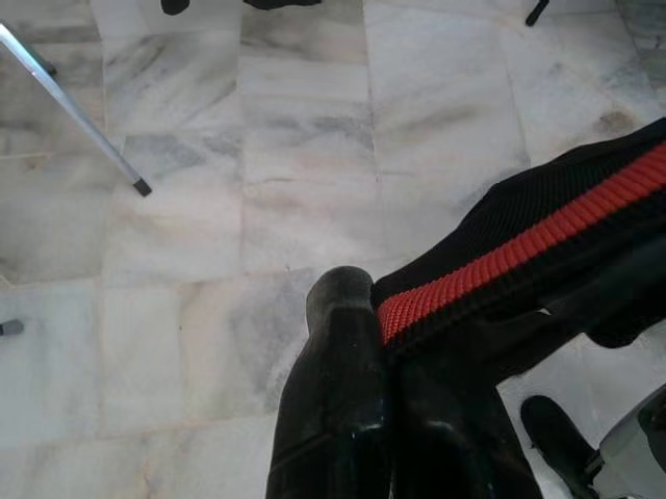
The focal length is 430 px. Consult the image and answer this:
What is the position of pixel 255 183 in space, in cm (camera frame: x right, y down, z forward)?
(-16.7, -14.5, 86.7)

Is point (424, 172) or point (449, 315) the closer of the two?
point (449, 315)

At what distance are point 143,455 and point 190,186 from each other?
50.4 cm

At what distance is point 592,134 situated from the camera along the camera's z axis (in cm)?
90.8

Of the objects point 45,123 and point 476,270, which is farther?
point 45,123

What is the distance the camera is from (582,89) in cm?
95.0

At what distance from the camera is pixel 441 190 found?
860 mm

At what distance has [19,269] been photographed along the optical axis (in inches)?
31.96

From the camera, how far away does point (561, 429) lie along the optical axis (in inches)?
25.31

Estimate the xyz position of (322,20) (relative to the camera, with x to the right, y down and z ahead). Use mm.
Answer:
(-36, -583, 1040)

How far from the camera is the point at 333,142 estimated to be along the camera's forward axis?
902 millimetres

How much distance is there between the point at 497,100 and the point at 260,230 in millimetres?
603

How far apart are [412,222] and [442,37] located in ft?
1.664

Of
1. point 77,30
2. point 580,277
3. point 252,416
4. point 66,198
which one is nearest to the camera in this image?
point 580,277

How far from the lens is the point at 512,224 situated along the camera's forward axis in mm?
73

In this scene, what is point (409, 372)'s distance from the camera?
6.1 cm

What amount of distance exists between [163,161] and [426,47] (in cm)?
66.2

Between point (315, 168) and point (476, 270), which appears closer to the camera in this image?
point (476, 270)

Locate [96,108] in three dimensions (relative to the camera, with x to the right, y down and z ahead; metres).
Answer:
(-0.547, -0.332, 0.950)

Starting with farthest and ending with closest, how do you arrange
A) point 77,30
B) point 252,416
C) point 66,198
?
point 77,30
point 66,198
point 252,416

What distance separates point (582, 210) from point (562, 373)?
76.3 cm

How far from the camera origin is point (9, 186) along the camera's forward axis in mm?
879

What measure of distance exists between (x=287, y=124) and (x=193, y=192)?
0.252 metres
